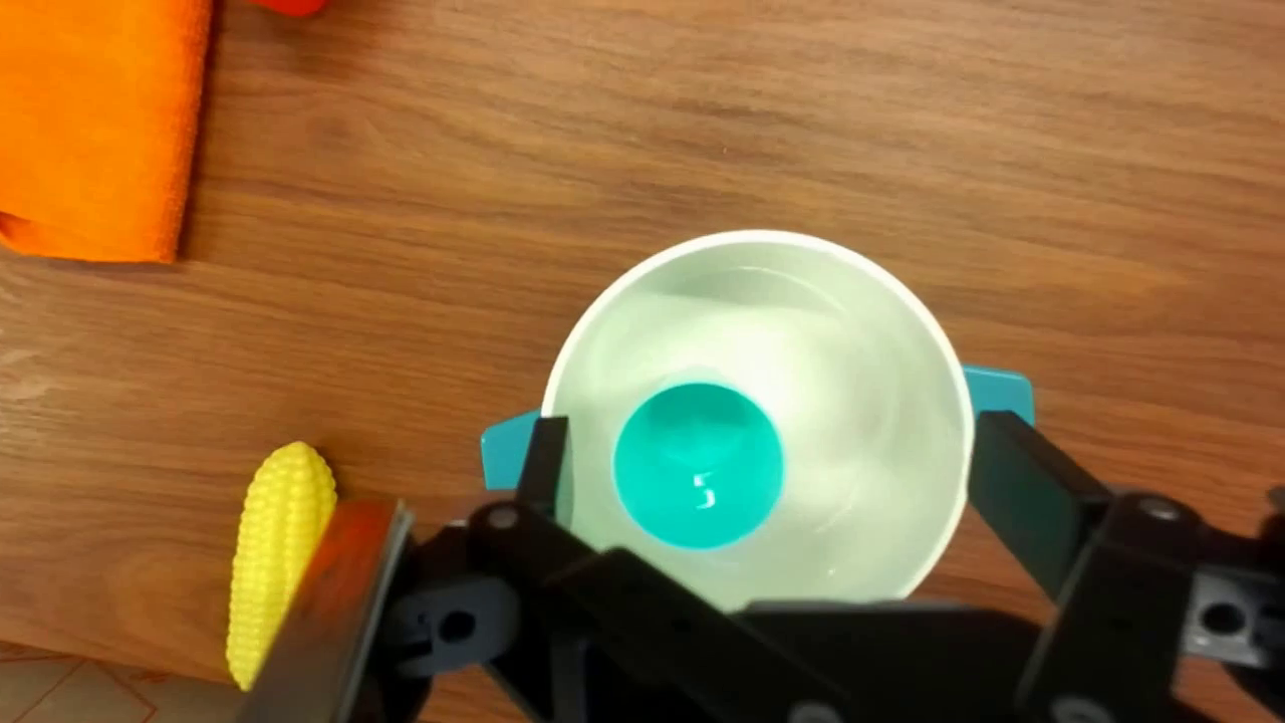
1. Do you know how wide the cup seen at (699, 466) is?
Side to side, the width of the cup seen at (699, 466) is about 5.3cm.
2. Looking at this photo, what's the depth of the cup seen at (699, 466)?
In this image, the depth of the cup seen at (699, 466) is roughly 23.0cm.
